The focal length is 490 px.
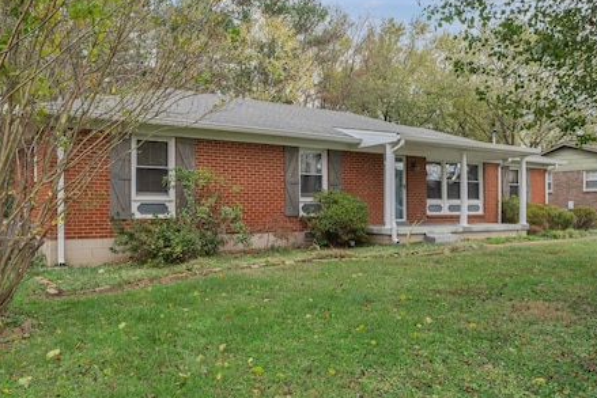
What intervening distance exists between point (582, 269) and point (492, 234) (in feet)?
18.7

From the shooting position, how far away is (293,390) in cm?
332

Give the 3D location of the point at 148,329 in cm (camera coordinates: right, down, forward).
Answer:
(-141, 123, 448)

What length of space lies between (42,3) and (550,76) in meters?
6.23

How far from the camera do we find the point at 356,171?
1273 cm

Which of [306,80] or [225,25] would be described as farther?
[306,80]

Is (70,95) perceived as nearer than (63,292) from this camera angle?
Yes

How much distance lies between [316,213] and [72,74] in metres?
7.33

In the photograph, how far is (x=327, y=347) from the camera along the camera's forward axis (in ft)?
13.5

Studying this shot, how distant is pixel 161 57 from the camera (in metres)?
4.84

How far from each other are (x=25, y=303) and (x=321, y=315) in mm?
3450

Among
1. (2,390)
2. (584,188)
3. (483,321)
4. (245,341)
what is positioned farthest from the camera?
(584,188)

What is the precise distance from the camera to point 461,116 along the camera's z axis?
95.5ft

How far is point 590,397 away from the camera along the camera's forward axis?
3413 mm

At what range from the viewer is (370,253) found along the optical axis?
32.6ft

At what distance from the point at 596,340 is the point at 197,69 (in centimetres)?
459

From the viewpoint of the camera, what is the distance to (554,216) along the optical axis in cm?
1660

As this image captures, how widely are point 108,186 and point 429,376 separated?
7.26 meters

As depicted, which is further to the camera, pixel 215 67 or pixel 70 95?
pixel 215 67

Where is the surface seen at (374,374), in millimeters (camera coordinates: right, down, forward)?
(563, 1310, 3639)

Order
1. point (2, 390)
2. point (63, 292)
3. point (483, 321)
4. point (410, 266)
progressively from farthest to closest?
point (410, 266), point (63, 292), point (483, 321), point (2, 390)

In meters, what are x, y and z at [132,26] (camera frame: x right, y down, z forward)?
(-1.51, -1.57, 4.37)

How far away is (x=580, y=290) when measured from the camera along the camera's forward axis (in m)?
6.59
